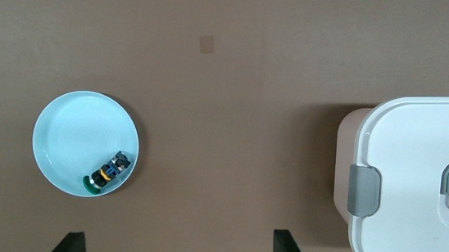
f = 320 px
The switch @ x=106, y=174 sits 39 cm from the gripper's fingertips.
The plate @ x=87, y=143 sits 44 cm from the gripper's fingertips.
